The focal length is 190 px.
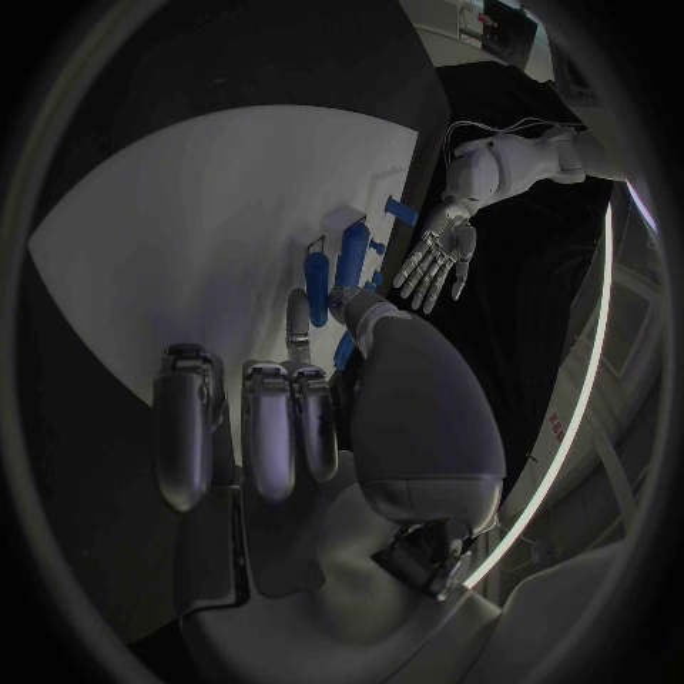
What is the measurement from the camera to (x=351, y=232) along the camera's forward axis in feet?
0.476

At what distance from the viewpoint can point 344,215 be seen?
158mm

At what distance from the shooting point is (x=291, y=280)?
144 millimetres
